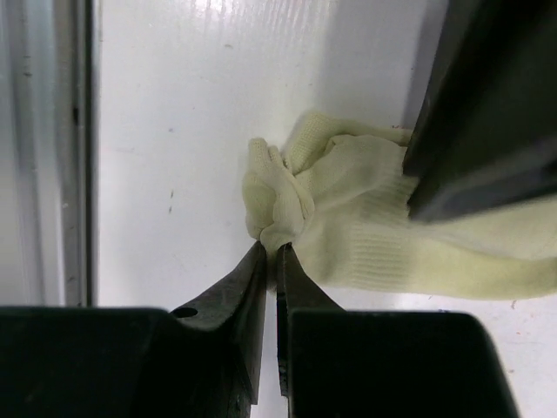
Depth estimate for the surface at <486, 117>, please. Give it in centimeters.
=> approximately 7.6 centimeters
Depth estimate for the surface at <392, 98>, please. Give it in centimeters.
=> approximately 14.1 centimeters
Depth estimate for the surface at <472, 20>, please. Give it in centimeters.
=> approximately 7.4 centimeters
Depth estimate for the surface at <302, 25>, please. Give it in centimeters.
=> approximately 13.1 centimeters
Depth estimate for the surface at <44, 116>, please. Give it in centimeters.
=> approximately 14.2 centimeters
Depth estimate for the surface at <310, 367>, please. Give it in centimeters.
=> approximately 3.1 centimeters
